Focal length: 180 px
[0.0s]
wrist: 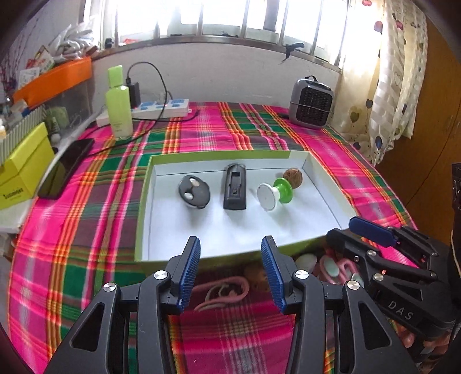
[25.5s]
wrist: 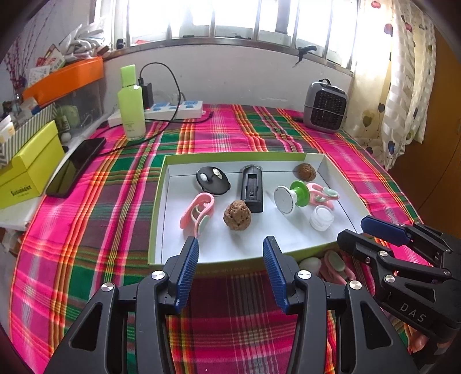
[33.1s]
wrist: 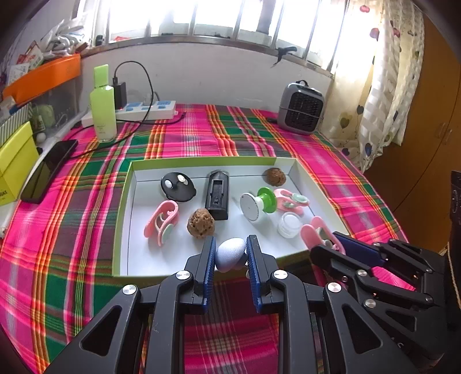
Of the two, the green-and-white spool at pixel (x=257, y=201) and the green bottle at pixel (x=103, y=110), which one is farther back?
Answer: green bottle
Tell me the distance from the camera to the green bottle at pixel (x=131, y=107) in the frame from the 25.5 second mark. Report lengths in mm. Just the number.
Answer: 263
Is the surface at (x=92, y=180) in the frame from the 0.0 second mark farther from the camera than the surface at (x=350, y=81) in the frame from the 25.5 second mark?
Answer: nope
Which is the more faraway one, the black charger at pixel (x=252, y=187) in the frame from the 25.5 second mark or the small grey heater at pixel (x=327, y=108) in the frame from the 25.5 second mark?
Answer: small grey heater
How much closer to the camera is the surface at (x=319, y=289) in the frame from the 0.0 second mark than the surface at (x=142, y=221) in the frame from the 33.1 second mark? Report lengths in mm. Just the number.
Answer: 114
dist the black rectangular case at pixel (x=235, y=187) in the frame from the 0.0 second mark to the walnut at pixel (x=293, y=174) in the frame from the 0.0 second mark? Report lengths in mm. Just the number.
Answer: 84
